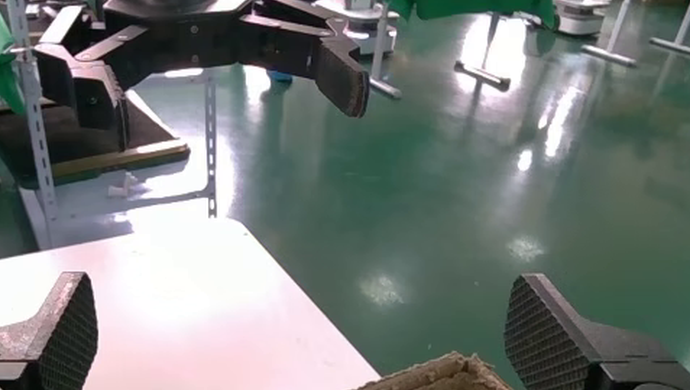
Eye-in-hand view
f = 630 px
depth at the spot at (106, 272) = 3.2ft
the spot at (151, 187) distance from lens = 6.0ft
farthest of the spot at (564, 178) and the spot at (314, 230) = the spot at (564, 178)
